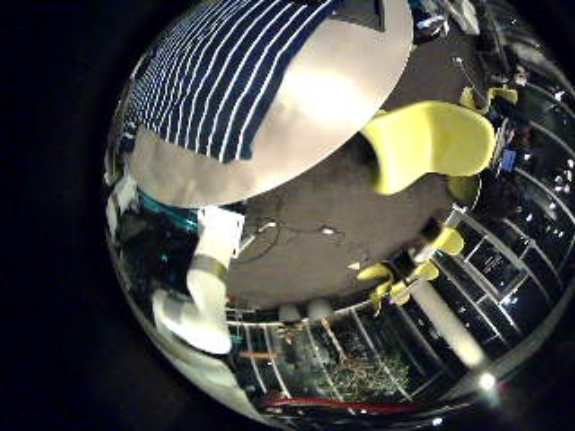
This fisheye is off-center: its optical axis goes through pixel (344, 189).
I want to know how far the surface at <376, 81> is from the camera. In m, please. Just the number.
0.23
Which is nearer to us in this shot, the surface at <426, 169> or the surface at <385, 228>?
surface at <426, 169>
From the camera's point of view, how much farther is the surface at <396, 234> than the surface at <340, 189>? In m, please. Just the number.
0.78
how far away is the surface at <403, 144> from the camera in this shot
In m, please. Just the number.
0.70
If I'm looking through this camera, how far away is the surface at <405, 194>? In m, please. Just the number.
1.63
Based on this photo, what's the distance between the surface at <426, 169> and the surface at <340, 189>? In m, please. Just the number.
0.74
